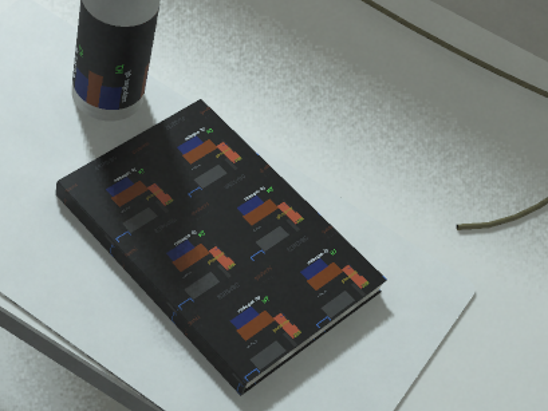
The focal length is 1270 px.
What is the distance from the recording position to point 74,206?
99.9cm

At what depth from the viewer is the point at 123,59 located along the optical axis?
101.0 cm

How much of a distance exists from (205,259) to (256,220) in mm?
59

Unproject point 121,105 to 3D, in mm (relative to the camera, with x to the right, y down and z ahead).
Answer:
(-128, -84, 1056)

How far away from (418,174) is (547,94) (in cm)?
17.0

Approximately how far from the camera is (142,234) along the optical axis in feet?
3.235

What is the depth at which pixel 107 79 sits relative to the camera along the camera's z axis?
40.45 inches

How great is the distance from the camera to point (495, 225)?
1085mm

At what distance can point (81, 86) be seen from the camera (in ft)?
3.442

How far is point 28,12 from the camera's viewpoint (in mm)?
1126

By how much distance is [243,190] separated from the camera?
103.1 cm

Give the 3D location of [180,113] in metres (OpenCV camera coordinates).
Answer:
(-0.079, -0.078, 1.067)

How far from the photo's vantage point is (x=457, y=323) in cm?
102.2

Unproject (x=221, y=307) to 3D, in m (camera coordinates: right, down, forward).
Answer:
(-0.040, 0.077, 0.962)
